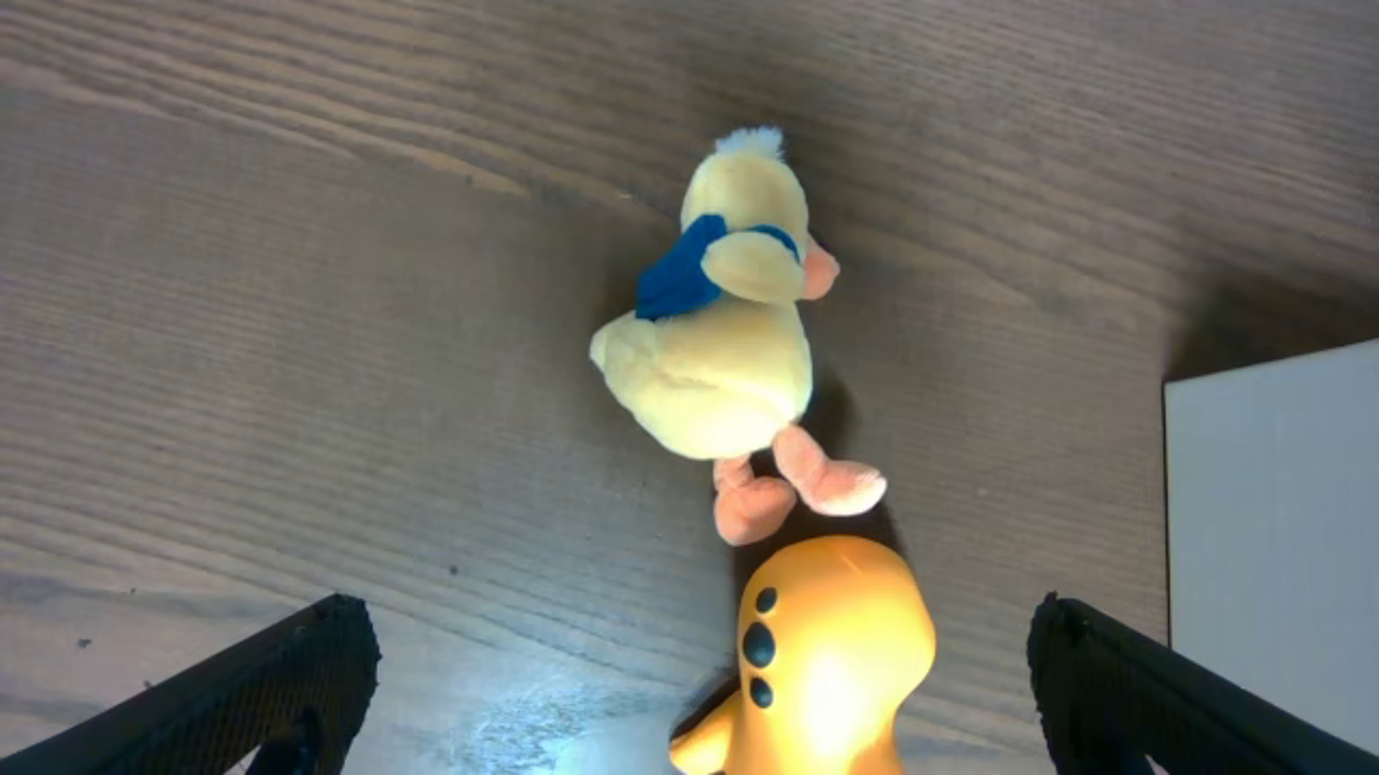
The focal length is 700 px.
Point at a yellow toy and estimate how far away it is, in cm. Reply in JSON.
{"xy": [834, 625], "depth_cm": 21.8}
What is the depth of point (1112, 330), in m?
0.30
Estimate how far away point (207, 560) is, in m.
0.27
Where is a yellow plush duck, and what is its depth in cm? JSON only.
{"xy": [701, 358], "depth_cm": 22.5}
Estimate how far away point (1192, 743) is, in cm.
6.3
